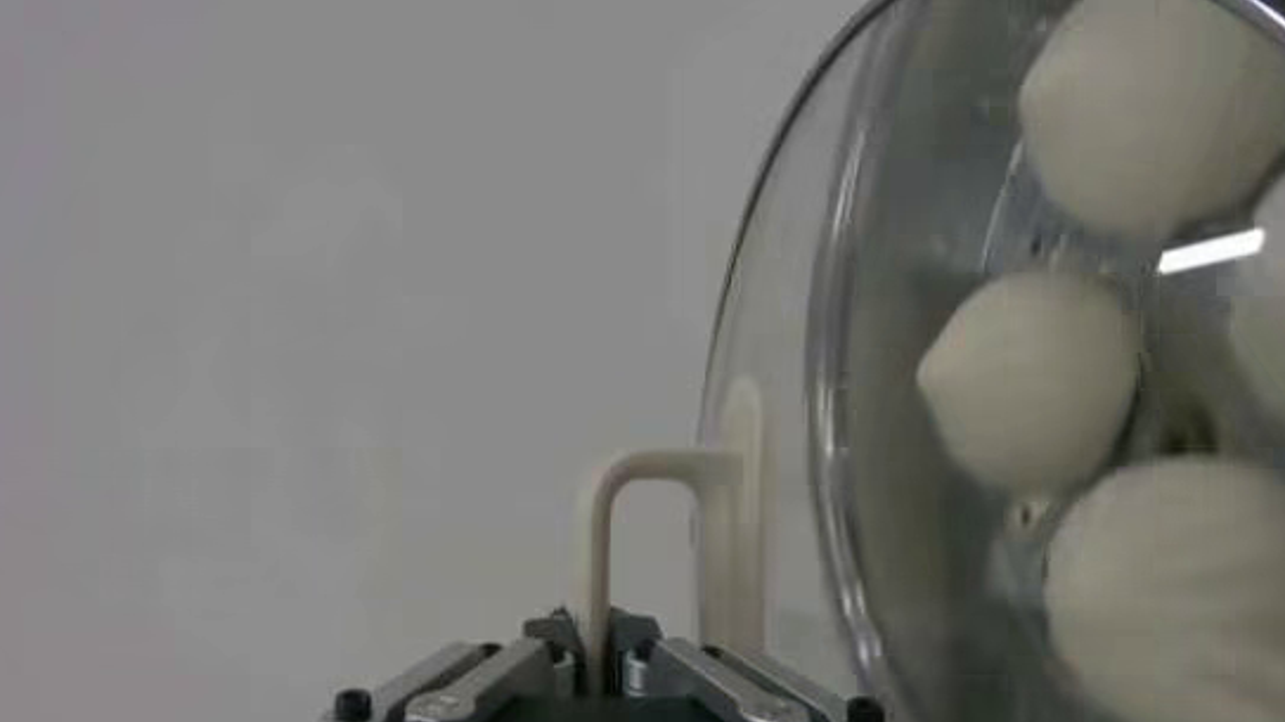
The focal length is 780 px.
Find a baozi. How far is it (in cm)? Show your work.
Pixel: (1028, 375)
Edges: (966, 472), (1101, 286)
Size in the image = sqrt((1101 - 966)^2 + (472 - 286)^2) = 230 px
True size: about 7.2 cm
Distance from the camera = focal length * true size / size in the image = 780 * 7.2 / 230 = 24.4 cm
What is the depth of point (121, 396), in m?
0.514
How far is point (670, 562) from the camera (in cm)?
51.1
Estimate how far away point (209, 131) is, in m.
0.520
